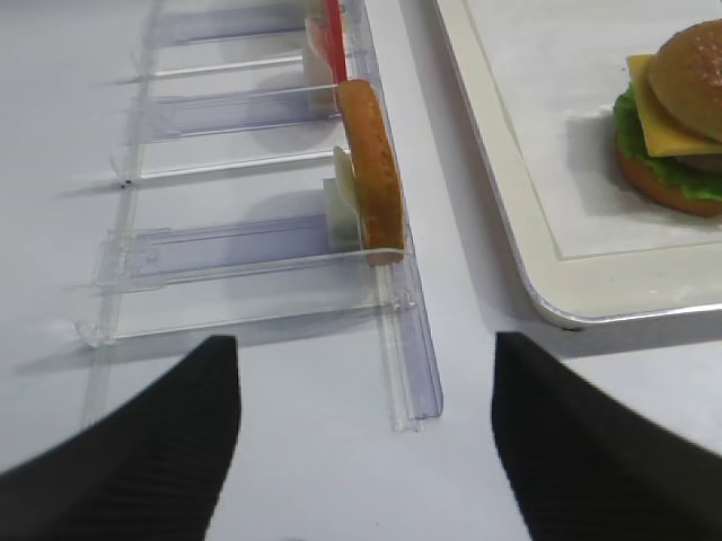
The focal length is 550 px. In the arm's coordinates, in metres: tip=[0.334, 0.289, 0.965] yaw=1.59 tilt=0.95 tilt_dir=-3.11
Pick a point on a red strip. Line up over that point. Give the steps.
Red strip: pixel (336, 55)
Going straight down, the gripper lands at: (371, 493)
Offset right in the picture ≈ -0.015 m
Offset up in the picture ≈ 0.236 m
Picture right, in the arm's axes = (cos(yaw), sin(yaw)) = (cos(1.59), sin(1.59)) = (-0.019, 1.000)
Picture up, in the arm's axes = (-sin(yaw), cos(yaw)) = (-1.000, -0.019)
Move = offset right × picture right + offset up × picture up = -0.015 × (-0.019, 1.000) + 0.236 × (-1.000, -0.019) = (-0.236, -0.019) m
Target = tip + move = (0.334, 0.289) + (-0.236, -0.019) = (0.098, 0.270) m
Length of the move = √((-0.236)² + (-0.019)²) = 0.237 m
Lined up already (within 0.02 m)? 0.237 ≥ 0.02, so no
